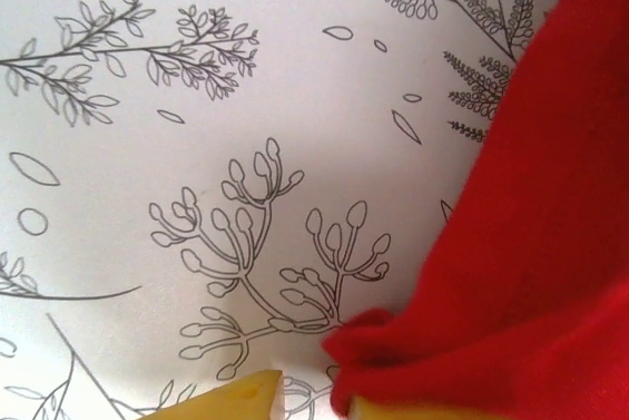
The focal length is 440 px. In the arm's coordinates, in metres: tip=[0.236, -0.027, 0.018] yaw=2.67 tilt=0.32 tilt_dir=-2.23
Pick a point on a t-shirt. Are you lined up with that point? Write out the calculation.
T-shirt: pixel (548, 241)
Going straight down, the gripper lands at: (312, 372)
Gap right in the image ≈ 0.049 m
Gap up in the image ≈ 0.031 m
Image right, in the arm's axes = (cos(yaw), sin(yaw)) = (cos(2.67), sin(2.67)) = (-0.891, 0.454)
Image up, in the arm's axes = (-sin(yaw), cos(yaw)) = (-0.454, -0.891)
Move = gap right × image right + gap up × image up = 0.049 × (-0.891, 0.454) + 0.031 × (-0.454, -0.891) = (-0.058, -0.005) m
Target = tip + move = (0.236, -0.027) + (-0.058, -0.005) = (0.178, -0.032) m
Distance to move = √((-0.058)² + (-0.005)²) = 0.058 m
Lined up (within 0.02 m)? 0.058 ≥ 0.02, so no
